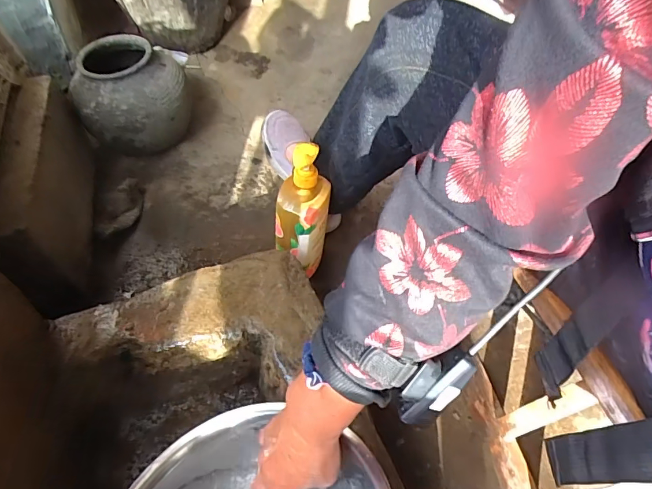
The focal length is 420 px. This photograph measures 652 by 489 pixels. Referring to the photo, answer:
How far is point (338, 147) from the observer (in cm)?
58.5

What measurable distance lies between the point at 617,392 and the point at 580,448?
79 millimetres

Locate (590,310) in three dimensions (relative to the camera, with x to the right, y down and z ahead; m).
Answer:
(0.188, 0.047, 0.300)

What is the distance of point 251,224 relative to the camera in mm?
828

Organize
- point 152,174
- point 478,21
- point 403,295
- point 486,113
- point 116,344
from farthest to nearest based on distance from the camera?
1. point 152,174
2. point 116,344
3. point 478,21
4. point 403,295
5. point 486,113

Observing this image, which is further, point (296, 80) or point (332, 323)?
point (296, 80)

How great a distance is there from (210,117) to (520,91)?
0.946 m

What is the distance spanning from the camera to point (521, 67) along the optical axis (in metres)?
0.182

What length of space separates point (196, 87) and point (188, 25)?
17.0 cm

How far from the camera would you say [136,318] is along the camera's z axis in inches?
21.23

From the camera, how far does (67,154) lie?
0.778 meters

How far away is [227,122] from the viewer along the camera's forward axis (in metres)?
1.034

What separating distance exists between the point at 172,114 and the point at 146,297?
458mm

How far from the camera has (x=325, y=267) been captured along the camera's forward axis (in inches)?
30.38

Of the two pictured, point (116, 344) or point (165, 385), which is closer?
point (116, 344)

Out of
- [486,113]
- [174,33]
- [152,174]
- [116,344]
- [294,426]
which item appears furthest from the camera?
[174,33]

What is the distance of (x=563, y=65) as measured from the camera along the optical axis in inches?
6.49

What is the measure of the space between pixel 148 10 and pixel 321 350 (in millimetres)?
1098

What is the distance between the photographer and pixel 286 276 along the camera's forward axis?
1.909ft

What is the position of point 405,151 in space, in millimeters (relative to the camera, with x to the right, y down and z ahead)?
(94, -111, 501)

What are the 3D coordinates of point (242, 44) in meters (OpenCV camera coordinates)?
(-0.250, -0.600, 1.268)

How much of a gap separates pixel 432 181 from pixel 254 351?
0.388 metres

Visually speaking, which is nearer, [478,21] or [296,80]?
[478,21]
